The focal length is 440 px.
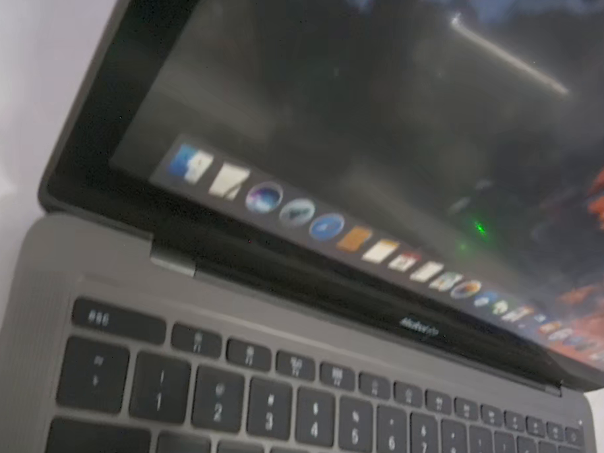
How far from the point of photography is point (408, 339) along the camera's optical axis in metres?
0.189

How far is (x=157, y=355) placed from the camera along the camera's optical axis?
11.0 cm

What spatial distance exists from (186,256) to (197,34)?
0.202ft

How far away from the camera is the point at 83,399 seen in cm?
9.3

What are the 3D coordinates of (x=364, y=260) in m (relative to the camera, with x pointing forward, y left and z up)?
(0.144, -0.017, -0.010)

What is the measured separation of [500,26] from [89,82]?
0.073 m

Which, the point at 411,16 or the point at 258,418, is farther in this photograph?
the point at 258,418

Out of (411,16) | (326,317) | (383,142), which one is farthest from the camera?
(326,317)

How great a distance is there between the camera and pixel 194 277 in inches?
4.92

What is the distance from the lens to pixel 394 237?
0.138m

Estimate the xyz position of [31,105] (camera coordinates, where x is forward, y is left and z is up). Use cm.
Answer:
(10.9, 7.2, 3.1)

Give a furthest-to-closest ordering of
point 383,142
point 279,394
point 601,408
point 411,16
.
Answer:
point 601,408
point 279,394
point 383,142
point 411,16

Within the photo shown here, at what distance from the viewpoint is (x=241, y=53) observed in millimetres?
85

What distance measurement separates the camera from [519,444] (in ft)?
0.748

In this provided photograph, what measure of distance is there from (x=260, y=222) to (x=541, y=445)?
197 millimetres

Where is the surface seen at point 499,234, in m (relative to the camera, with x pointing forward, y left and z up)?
(0.145, -0.052, -0.003)

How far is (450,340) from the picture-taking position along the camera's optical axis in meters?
0.200

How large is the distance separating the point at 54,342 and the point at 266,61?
0.241ft

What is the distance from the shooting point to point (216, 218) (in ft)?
0.380

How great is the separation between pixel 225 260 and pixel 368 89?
5.8 cm

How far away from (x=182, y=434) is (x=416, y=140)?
0.087 meters

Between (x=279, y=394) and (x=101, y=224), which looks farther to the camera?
(x=279, y=394)

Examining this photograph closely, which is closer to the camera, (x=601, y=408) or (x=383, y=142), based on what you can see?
(x=383, y=142)
